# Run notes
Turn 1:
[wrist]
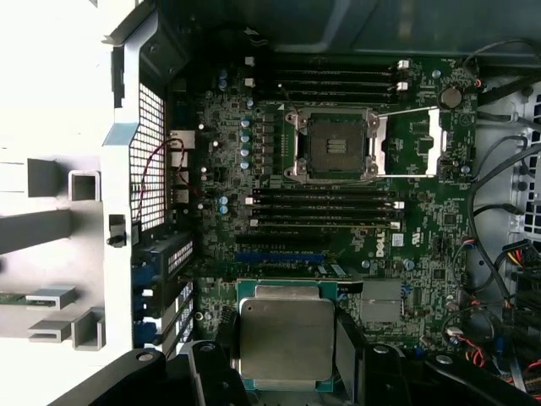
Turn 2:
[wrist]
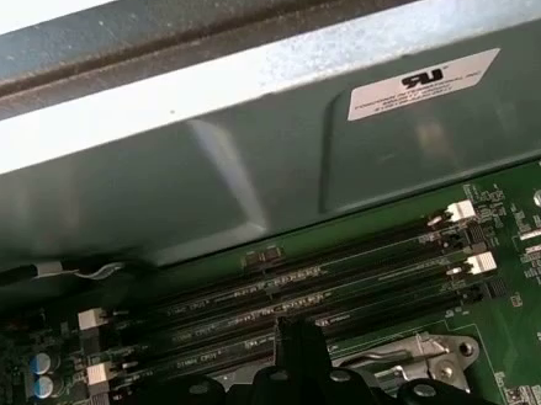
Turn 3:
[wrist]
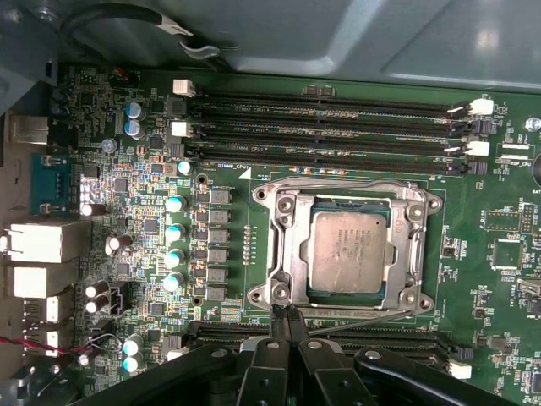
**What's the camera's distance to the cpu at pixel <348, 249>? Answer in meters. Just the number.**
0.178

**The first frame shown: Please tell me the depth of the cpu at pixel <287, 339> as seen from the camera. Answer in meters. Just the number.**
0.150

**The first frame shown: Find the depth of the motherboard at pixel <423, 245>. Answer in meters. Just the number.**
0.349

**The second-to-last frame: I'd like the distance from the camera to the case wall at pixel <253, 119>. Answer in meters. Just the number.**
0.095

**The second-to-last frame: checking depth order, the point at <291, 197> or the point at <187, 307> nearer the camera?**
point at <291, 197>

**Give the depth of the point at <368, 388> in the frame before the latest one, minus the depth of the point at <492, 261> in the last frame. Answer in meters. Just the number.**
-0.078

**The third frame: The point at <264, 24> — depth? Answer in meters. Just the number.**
0.137

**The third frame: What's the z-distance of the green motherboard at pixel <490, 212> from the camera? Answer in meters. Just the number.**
0.186

